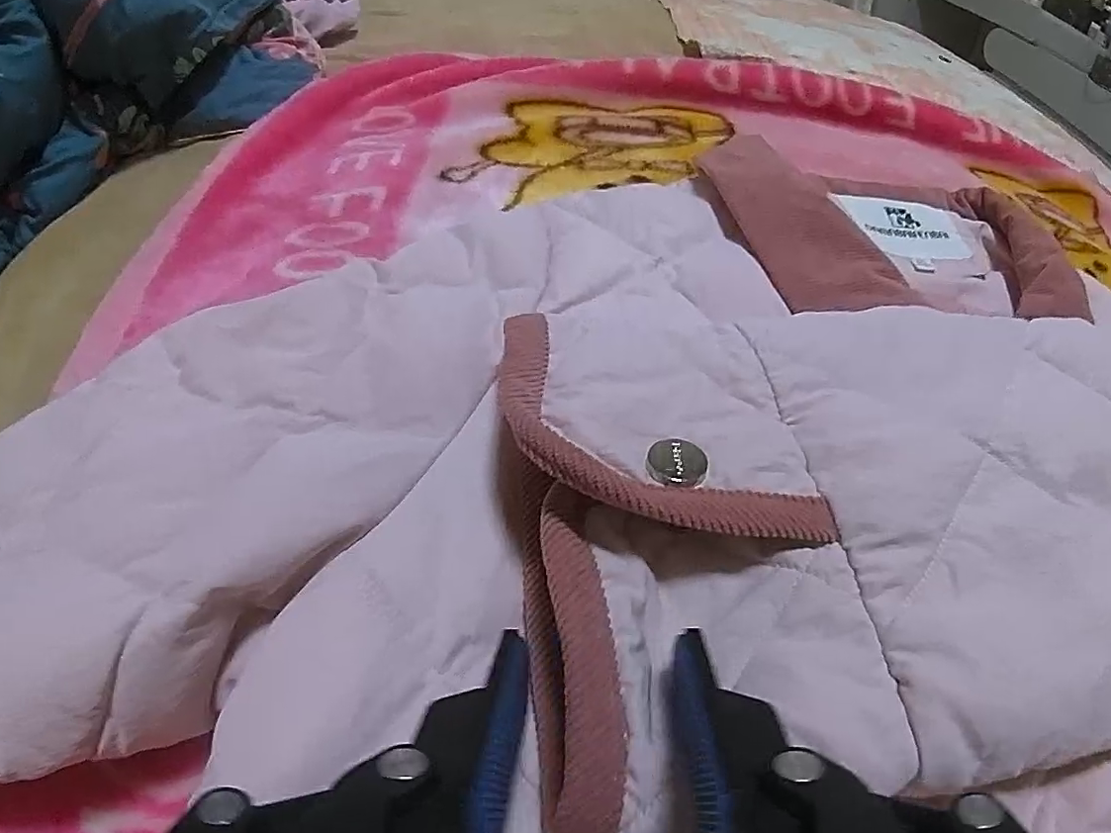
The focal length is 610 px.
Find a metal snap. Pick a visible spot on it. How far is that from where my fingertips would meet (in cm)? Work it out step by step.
Where the fingertips would meet: pixel (597, 663), depth ≈ 13.1 cm
Metal snap: pixel (676, 466), depth ≈ 14.0 cm
Forward = object depth − fingertip depth = 14.0 − 13.1 = 0.9 cm
Right of the fingertips ≈ 1.8 cm
Down from the fingertips ≈ -4.4 cm
Straight-line distance = √(forward² + right² + down²) = √(0.9² + 1.8² + (-4.4)²) = 4.8 cm
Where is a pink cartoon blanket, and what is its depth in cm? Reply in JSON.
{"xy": [323, 202], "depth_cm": 30.9}
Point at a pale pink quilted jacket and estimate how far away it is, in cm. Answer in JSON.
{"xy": [995, 509], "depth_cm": 13.8}
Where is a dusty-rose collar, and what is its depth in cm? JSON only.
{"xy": [807, 241], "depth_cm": 23.1}
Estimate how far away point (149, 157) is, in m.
0.404
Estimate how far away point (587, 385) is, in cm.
15.4
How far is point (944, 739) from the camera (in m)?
0.107
